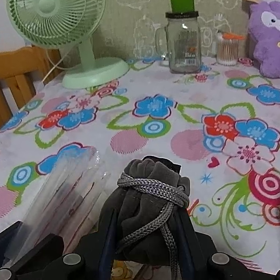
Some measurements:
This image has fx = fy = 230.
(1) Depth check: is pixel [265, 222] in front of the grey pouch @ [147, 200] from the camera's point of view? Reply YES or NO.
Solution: NO
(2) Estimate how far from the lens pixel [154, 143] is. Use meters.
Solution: ~0.312 m
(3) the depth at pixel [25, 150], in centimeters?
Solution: ~34.7 cm
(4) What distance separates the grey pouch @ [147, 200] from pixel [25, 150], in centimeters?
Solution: ~30.4 cm
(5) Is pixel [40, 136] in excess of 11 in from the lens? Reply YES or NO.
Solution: YES
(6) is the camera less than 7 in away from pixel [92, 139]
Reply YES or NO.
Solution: NO
